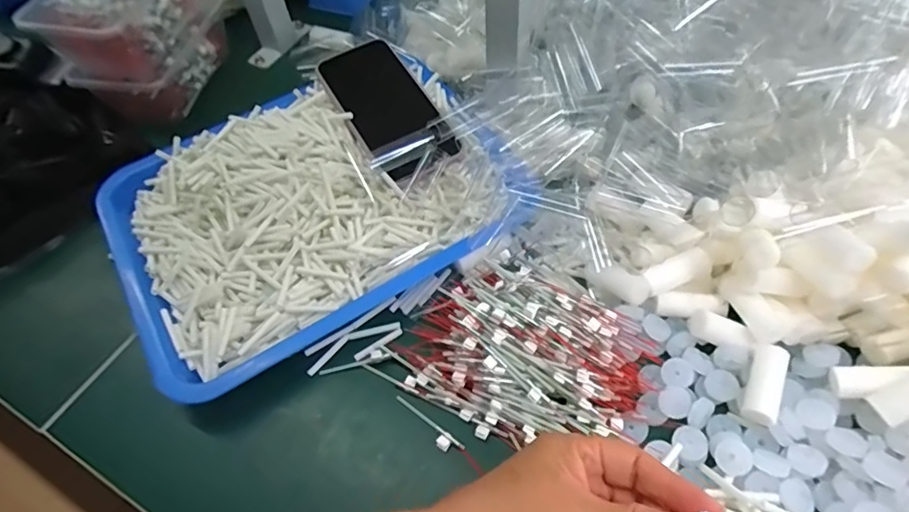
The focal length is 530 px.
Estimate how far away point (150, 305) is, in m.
0.424
